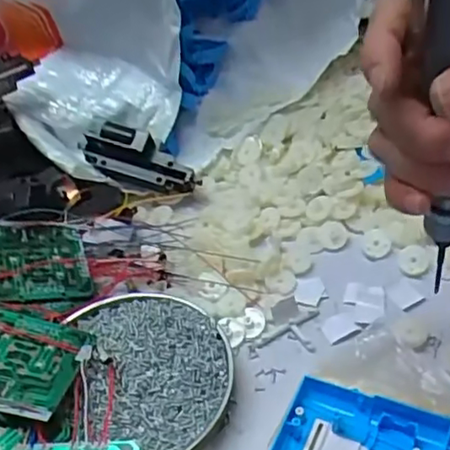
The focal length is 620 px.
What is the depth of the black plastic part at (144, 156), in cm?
51.6
